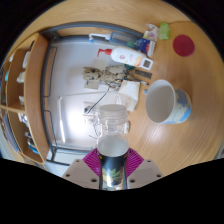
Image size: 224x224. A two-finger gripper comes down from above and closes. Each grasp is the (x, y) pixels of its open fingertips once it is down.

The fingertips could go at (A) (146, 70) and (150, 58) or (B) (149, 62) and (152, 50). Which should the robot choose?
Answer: A

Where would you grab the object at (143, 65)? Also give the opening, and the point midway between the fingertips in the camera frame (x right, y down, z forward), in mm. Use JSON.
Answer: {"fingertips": [[144, 73], [151, 55]], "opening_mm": 83, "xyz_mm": [134, -177, 273]}

